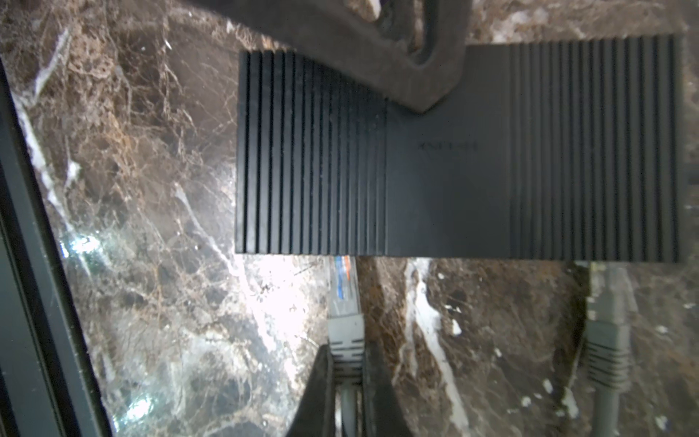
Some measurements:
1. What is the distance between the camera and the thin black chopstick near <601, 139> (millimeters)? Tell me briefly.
I can't answer that: there isn't a thin black chopstick in the photo.
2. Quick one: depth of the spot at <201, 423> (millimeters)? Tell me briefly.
I'd say 109 millimeters.
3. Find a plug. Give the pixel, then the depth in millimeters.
<343, 288>, 85 millimeters
